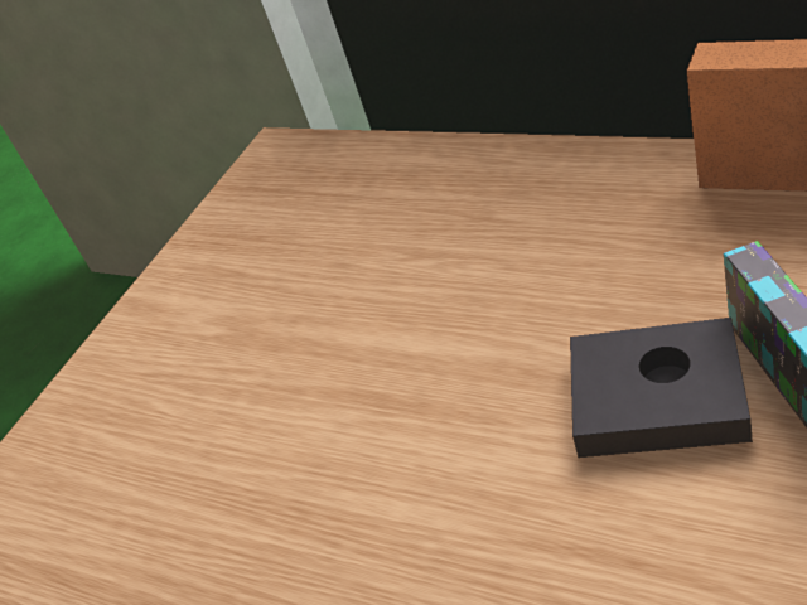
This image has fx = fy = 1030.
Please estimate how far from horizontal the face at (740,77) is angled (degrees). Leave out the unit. 90
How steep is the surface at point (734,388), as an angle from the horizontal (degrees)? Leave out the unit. 0
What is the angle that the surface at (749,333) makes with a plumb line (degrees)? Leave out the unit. 0
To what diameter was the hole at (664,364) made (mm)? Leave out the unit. 35
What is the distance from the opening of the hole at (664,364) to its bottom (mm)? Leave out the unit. 20
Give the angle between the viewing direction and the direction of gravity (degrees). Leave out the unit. 50
